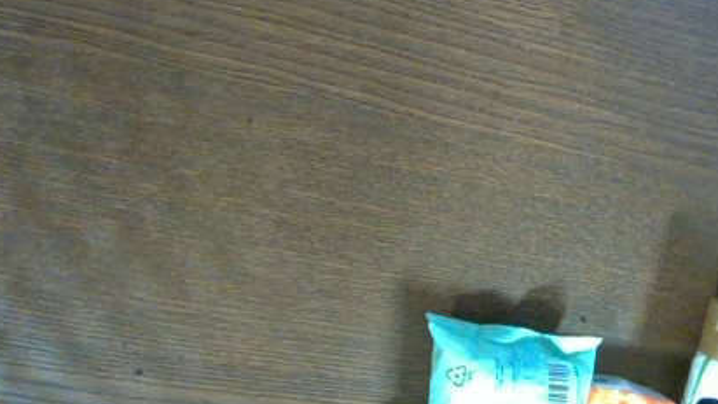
(1) What depth would a depth sensor at the camera report for pixel [51, 53]? Report lengths in millimeters.
Solution: 262 mm
(2) From the camera, how far is pixel [566, 119]? Report lengths in millimeters.
Solution: 266 mm
(3) What's the z-distance of pixel [245, 79] from the camera? Report lengths in millimeters.
Solution: 263 mm
